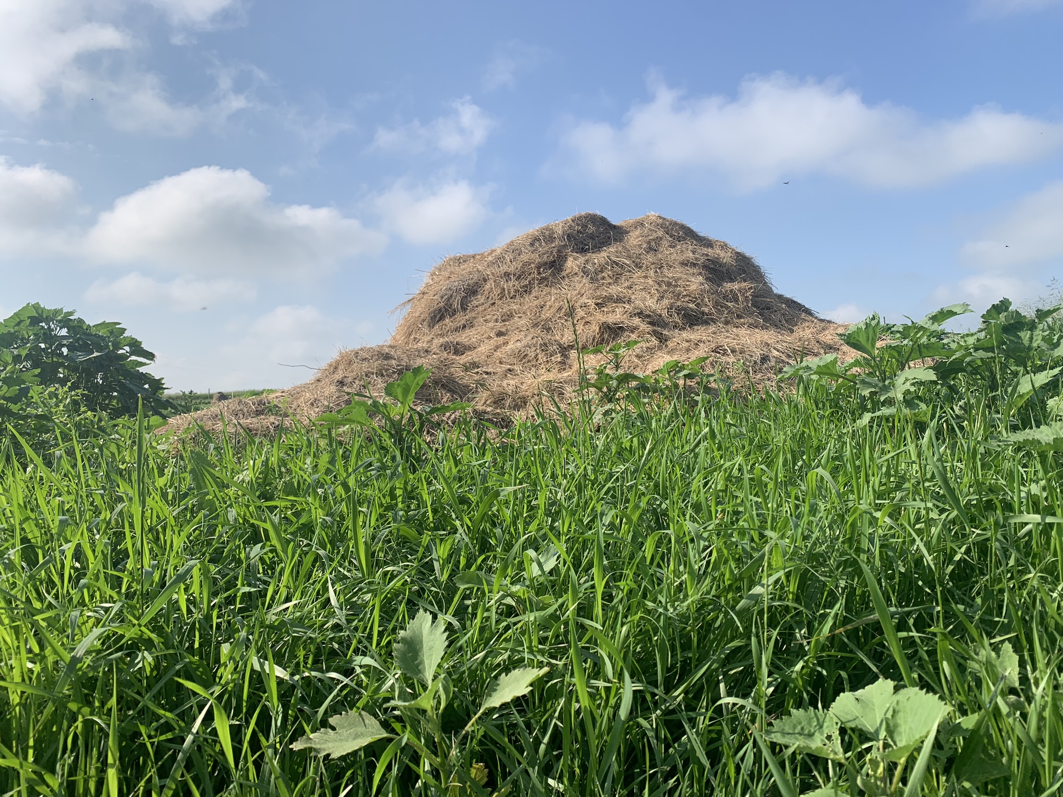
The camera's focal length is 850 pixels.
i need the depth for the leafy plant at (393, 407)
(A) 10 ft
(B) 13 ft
A

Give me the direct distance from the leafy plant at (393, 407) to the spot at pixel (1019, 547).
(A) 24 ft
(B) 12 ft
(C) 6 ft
C

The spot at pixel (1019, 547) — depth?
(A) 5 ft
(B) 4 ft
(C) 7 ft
C

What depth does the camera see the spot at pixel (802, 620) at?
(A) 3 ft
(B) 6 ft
B

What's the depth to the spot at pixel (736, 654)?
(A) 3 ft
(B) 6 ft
B

